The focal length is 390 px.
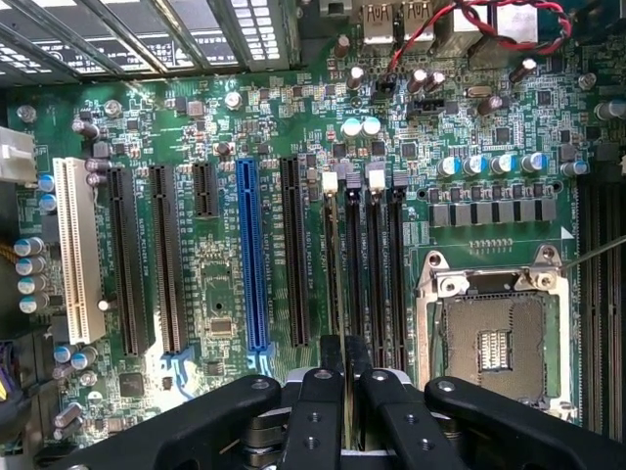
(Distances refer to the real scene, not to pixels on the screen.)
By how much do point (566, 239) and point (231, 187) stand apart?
0.169 meters

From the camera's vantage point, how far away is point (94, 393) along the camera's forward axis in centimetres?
19.4

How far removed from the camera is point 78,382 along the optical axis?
194 mm

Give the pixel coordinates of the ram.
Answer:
(338,295)

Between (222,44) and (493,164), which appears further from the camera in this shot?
(493,164)

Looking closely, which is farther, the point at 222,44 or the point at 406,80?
the point at 406,80

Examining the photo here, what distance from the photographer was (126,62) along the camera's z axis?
0.175 metres

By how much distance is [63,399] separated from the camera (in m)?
0.194

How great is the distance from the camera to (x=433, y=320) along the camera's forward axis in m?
0.191

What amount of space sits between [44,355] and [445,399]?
185 mm

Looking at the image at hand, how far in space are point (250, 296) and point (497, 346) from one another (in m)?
0.125

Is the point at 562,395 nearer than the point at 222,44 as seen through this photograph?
No

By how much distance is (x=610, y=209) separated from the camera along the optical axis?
186 millimetres

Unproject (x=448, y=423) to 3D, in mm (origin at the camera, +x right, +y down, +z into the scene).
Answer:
(35, 47, 98)

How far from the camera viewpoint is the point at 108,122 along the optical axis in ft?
0.614

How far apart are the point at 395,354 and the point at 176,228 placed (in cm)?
12.5

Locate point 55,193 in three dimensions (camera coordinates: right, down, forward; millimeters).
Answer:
(-124, -22, 184)

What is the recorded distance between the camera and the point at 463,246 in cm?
19.0
